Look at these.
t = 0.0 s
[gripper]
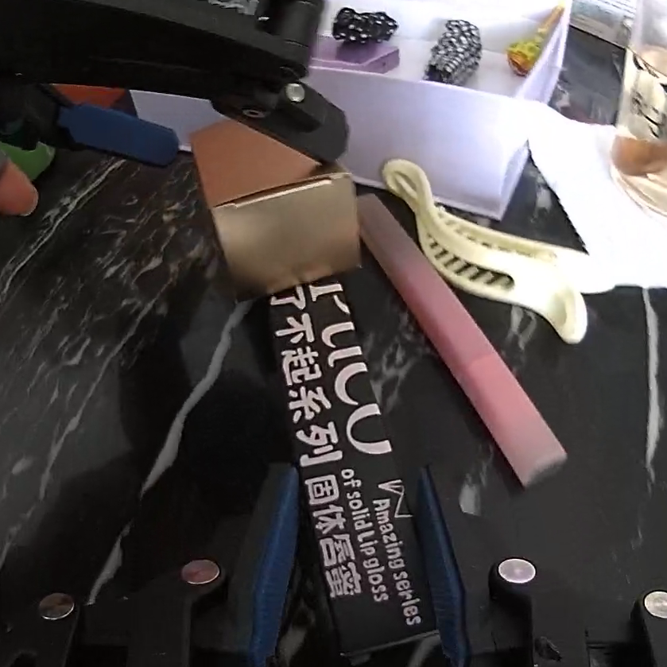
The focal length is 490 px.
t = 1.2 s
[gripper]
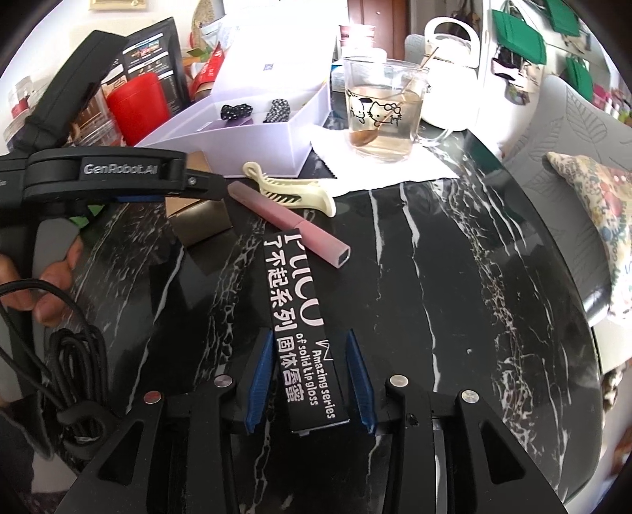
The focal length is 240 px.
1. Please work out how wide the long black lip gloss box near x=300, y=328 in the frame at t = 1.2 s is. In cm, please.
2.4 cm
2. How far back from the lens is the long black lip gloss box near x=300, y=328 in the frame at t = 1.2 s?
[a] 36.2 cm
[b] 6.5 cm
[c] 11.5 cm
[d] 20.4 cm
c
